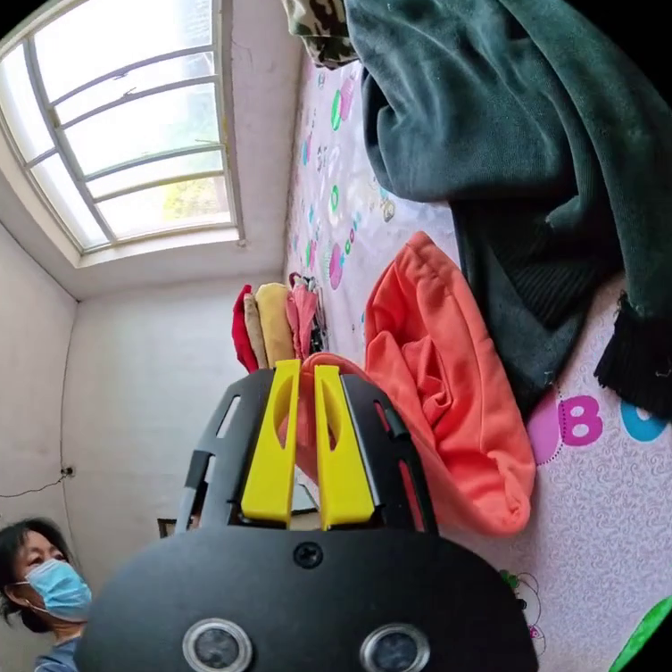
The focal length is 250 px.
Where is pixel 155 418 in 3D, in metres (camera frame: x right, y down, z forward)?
(-1.938, 0.869, 2.145)

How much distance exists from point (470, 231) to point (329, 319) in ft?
2.51

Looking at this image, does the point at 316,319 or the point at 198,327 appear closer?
the point at 316,319

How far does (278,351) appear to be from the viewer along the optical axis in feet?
3.46

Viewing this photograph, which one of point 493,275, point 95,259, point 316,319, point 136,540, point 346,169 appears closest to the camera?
point 493,275

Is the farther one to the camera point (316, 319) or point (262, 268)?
point (262, 268)

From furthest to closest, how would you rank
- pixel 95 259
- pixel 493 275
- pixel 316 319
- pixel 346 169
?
1. pixel 95 259
2. pixel 316 319
3. pixel 346 169
4. pixel 493 275

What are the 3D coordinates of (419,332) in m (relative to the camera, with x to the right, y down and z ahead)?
(0.121, -0.007, 0.353)

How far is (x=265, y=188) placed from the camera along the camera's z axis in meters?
2.02

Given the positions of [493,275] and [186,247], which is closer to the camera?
[493,275]

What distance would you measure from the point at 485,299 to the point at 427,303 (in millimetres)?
74

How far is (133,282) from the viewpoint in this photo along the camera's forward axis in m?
2.44

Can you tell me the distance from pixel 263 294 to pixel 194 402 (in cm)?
194.0

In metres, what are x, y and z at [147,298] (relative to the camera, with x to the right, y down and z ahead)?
(-2.354, -0.535, 2.586)

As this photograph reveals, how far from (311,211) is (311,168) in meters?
0.24

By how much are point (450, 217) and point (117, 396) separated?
324.9cm

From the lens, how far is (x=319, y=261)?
1.15 m

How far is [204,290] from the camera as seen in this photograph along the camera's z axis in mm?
2864

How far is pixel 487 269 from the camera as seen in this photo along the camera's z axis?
0.856 feet

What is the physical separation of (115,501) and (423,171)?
344.2cm

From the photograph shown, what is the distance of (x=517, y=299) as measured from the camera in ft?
0.74

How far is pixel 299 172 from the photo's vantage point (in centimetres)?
154.5

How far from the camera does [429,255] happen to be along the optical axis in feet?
1.03
